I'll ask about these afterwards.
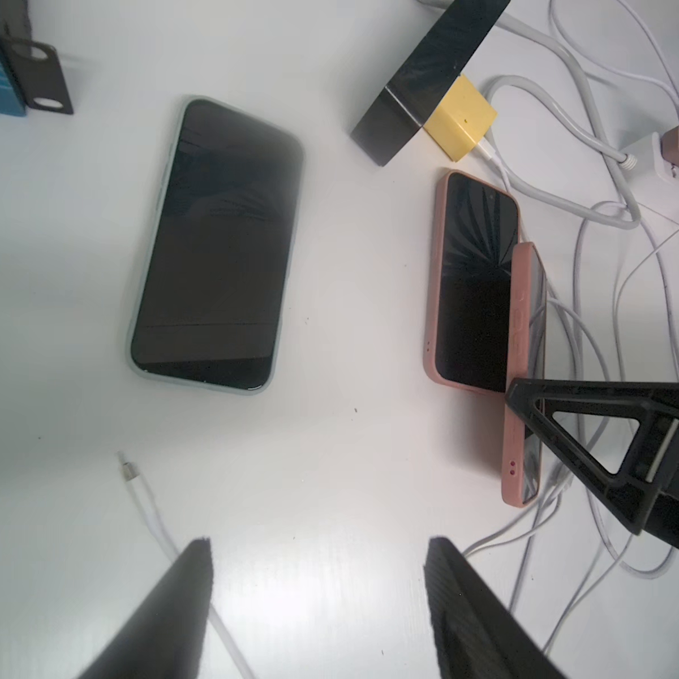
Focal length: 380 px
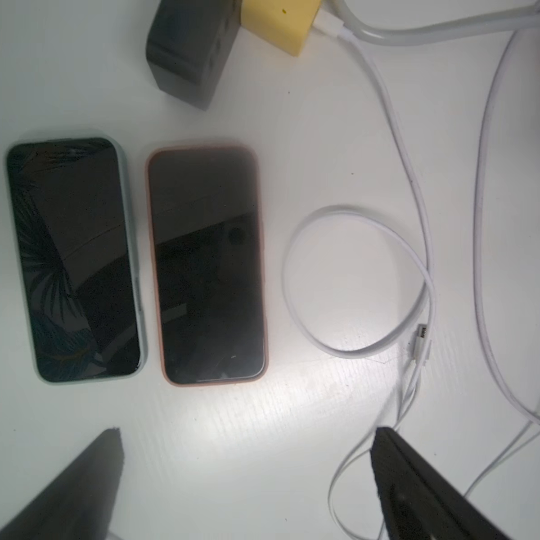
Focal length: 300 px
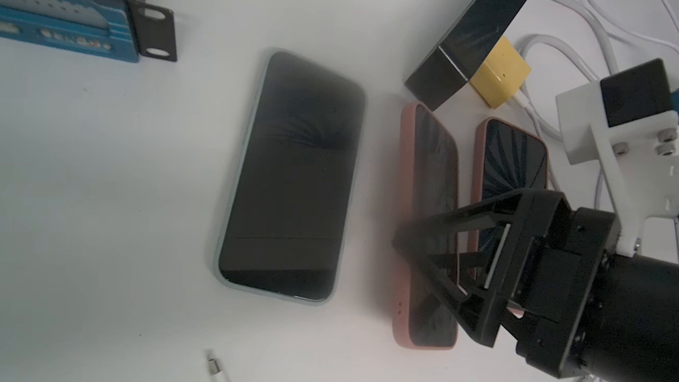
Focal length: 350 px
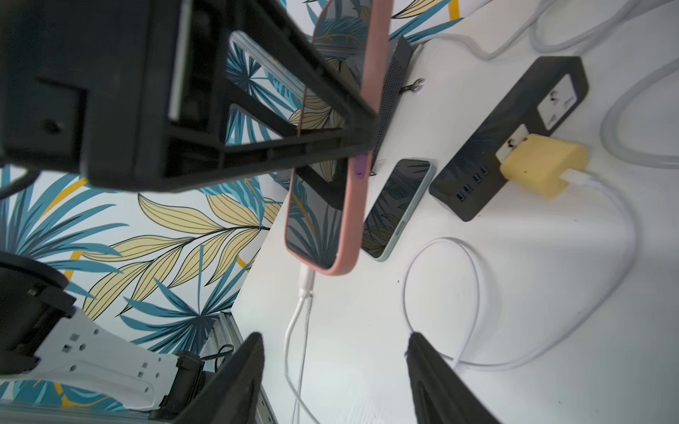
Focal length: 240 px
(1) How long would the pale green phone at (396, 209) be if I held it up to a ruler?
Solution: 14.7 cm
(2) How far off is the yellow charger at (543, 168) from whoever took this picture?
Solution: 19.7 cm
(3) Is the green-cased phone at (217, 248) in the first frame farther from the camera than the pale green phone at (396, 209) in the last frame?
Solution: no
